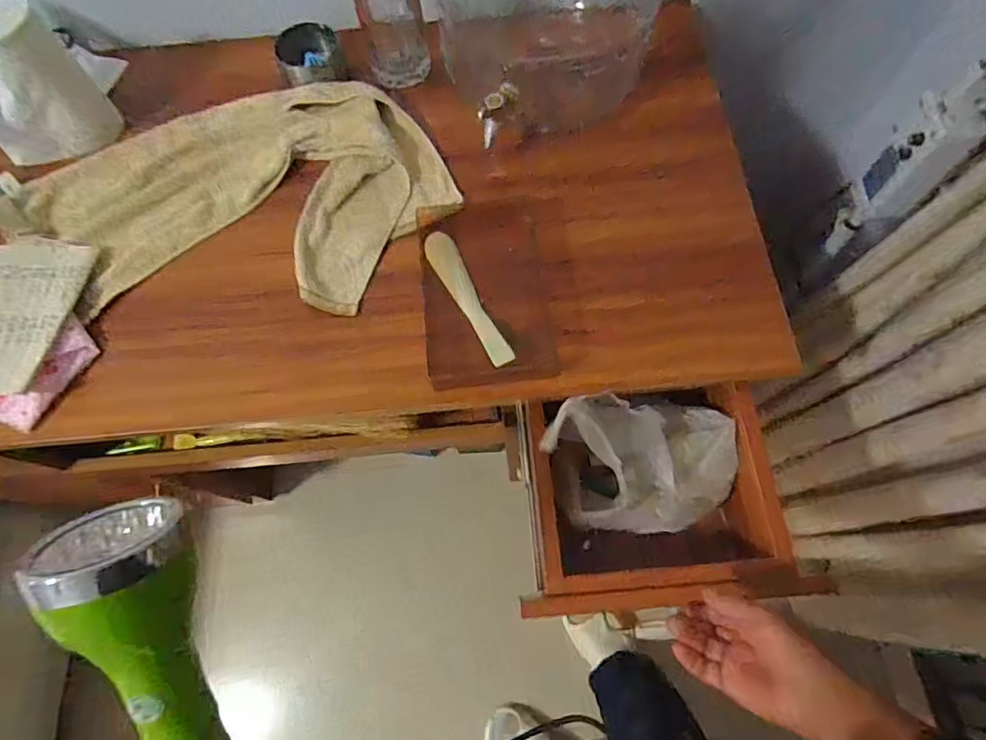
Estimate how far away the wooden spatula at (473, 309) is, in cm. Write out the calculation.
Endpoints: (430, 233), (506, 365)
Physical size ≈ 16.8 cm
Apparent size = sqrt((506 - 430)^2 + (365 - 233)^2) = 152 px
Focal length ≈ 540 px
Distance from the camera = focal length * physical size / apparent size = 540 * 16.8 / 152 = 59.7 cm
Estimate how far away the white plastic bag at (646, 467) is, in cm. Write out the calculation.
Endpoints: (539, 449), (738, 449)
Physical size ≈ 21.4 cm
Apparent size = 738 - 539 = 199 px
Distance from the camera = focal length * physical size / apparent size = 540 * 21.4 / 199 = 58.1 cm
